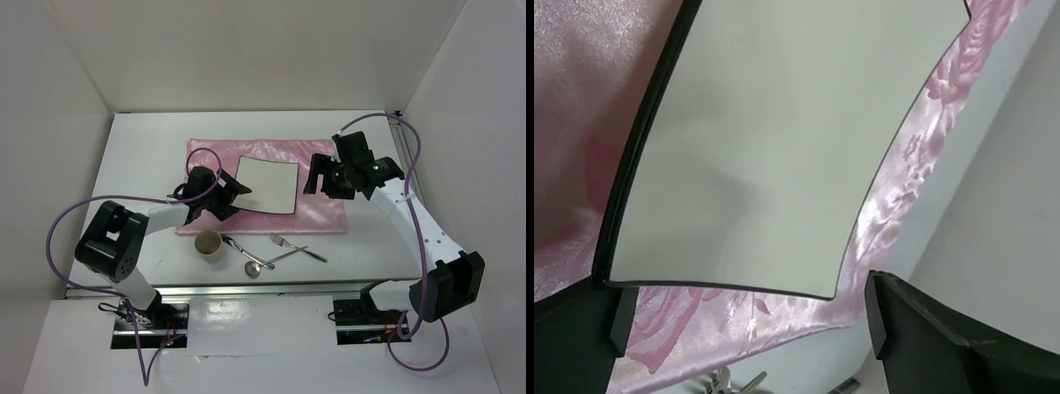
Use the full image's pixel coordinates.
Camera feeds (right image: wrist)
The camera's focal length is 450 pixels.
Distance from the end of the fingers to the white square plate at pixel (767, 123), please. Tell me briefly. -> About 7.7 centimetres straight-line.
